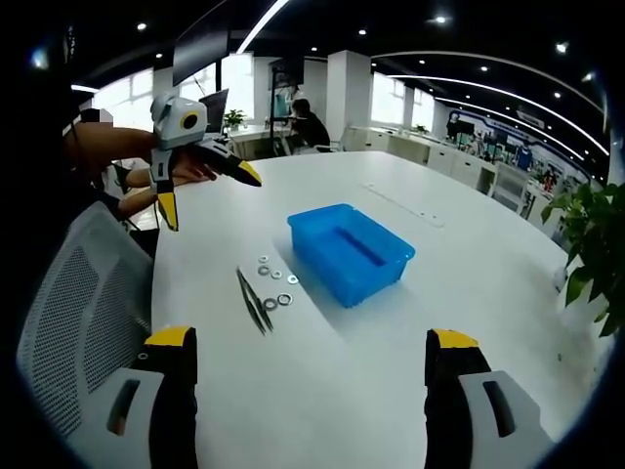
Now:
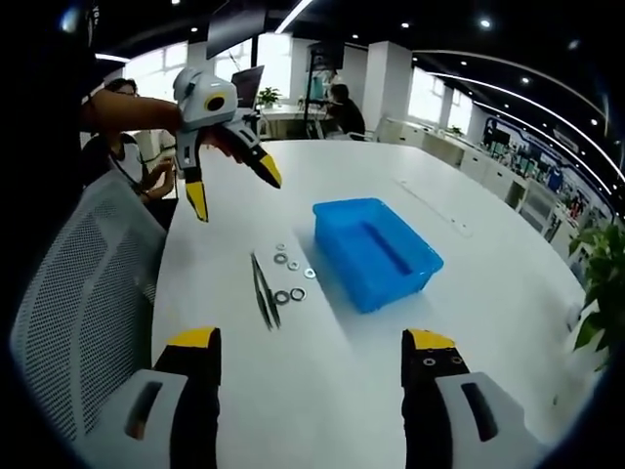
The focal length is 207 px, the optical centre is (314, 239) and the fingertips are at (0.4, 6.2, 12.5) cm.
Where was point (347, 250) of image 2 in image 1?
[324, 254]
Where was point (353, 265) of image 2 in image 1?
[330, 264]
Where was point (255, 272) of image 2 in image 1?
[242, 285]
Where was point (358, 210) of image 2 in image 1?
[330, 217]
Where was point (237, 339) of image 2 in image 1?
[234, 346]
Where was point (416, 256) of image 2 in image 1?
[389, 249]
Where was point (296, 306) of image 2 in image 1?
[284, 310]
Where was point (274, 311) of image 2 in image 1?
[265, 317]
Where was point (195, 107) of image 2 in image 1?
[172, 126]
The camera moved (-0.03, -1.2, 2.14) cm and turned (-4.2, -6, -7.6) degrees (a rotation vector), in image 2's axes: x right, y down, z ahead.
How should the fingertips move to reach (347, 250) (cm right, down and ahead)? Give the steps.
In image 1: (324, 254)
Lens distortion: small
With the camera's turn undone = (324, 254) rotated by (4.2, 6, 7.6) degrees = (345, 242)
Disparity in y = 242 - 250 = -8 px, too small to triangulate
Depth by eye ~ 23.1 cm
Right of the camera = (x - centre x) * depth / focal length = (347 - 314) * 23.1 / 207 = 3.7 cm
Down from the camera = (y - centre y) * depth / focal length = (250 - 239) * 23.1 / 207 = 1.2 cm
Offset = (right, down, depth) - fingertips = (3.7, 1.2, 23.1) - (0.4, 6.2, 12.5) = (3.3, -5.0, 10.6) cm
Would the fingertips close on that exact spot? no
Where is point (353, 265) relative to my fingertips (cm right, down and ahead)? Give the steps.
In image 1: (330, 264)
Lens distortion: small
With the camera's turn undone = (330, 264) rotated by (4.2, 6, 7.6) degrees = (349, 252)
Disparity in y = 252 - 265 = -13 px
Pixels from centre = 252 - 239 = 13 px
Depth = (focal length * move down - pixels from centre * move ahead) / disparity = (207 * (-1.2) - 13 * 2.14) / (-13) = (-248.4 - 27.82) / (-13) = -276.22 / (-13) = 21.2 cm
Right of the camera = (x - centre x) * depth / focal length = (353 - 314) * 21.2 / 207 = 4.0 cm
Down from the camera = (y - centre y) * depth / focal length = (265 - 239) * 21.2 / 207 = 2.7 cm
Offset = (right, down, depth) - fingertips = (4.0, 2.7, 21.2) - (0.4, 6.2, 12.5) = (3.6, -3.5, 8.7) cm
Would the fingertips close on that exact spot? no
